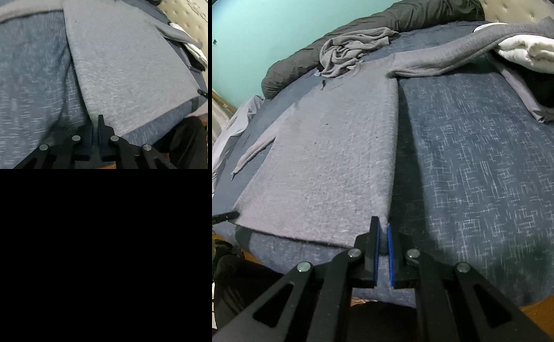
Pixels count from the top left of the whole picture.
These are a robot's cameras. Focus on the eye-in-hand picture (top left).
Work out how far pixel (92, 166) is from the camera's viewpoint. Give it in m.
0.138
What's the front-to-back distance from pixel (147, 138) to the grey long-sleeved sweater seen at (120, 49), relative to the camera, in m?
0.066
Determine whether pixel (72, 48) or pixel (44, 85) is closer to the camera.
pixel (44, 85)
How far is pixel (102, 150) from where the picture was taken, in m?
0.068
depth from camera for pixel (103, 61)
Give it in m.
0.209
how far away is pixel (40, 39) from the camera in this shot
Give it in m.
0.200
